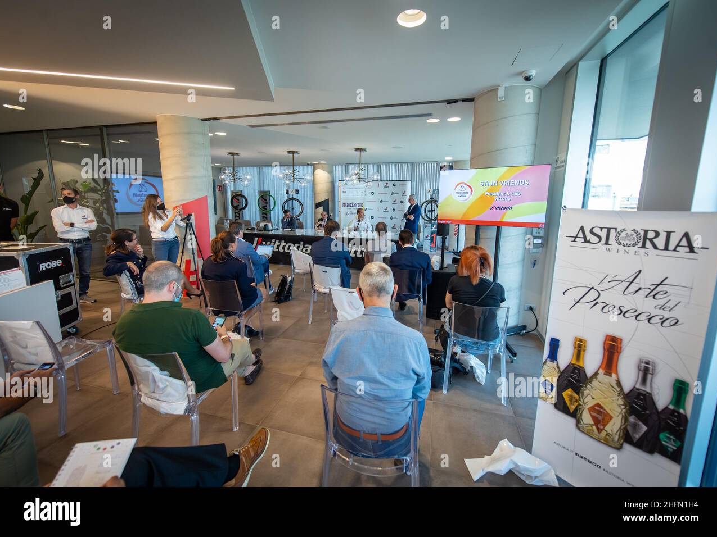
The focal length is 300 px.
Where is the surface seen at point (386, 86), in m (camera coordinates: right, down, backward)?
(0.33, -2.17, -3.56)

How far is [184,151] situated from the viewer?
498 centimetres

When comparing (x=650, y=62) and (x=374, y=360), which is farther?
(x=650, y=62)

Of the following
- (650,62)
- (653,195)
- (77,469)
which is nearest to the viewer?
(77,469)

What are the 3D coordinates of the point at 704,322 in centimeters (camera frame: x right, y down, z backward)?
(144, 23, -123)

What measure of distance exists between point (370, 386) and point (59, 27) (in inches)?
134

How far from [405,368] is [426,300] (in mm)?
2904

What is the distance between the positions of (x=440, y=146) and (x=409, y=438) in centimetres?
796

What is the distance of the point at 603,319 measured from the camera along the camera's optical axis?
1546 mm

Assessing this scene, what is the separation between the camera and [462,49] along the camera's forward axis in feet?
8.60

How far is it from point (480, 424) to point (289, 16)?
3.33 metres

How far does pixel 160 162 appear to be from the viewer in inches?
217

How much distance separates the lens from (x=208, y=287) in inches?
122

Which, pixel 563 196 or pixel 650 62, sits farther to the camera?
pixel 563 196

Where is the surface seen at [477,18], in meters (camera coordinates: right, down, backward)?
(0.87, -1.83, -2.18)

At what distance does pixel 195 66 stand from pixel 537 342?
4774 mm

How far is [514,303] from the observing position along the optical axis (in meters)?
3.82

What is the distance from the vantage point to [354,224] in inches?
323

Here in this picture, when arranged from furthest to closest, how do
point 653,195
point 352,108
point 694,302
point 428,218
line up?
point 428,218 > point 352,108 > point 653,195 > point 694,302

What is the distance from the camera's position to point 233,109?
4.62m

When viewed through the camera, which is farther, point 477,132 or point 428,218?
point 428,218

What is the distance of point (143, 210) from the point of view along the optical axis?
14.9ft

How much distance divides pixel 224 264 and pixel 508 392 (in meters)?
2.96
